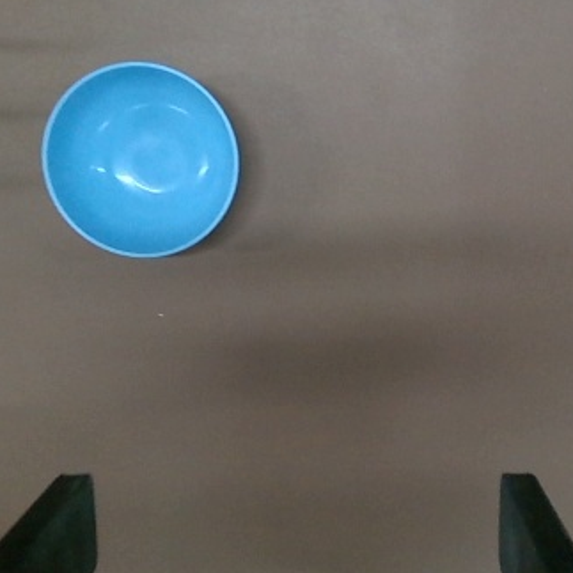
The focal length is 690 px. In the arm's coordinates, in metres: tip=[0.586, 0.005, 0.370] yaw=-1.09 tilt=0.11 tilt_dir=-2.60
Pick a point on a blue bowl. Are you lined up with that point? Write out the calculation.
Blue bowl: pixel (137, 149)
Going straight down, the gripper lands at: (326, 217)
Gap right in the picture ~ -0.137 m
Gap up in the picture ~ 0.057 m
Picture right, in the arm's axes = (cos(yaw), sin(yaw)) = (cos(-1.09), sin(-1.09)) = (0.462, -0.887)
Picture up, in the arm's axes = (-sin(yaw), cos(yaw)) = (0.887, 0.462)
Move = gap right * picture right + gap up * picture up = -0.137 * (0.462, -0.887) + 0.057 * (0.887, 0.462) = (-0.013, 0.148) m
Goal = tip + move = (0.586, 0.005) + (-0.013, 0.148) = (0.573, 0.153) m
Distance to move = sqrt((-0.013)**2 + 0.148**2) = 0.149 m
Lined up (within 0.02 m)? 0.149 >= 0.02, so no
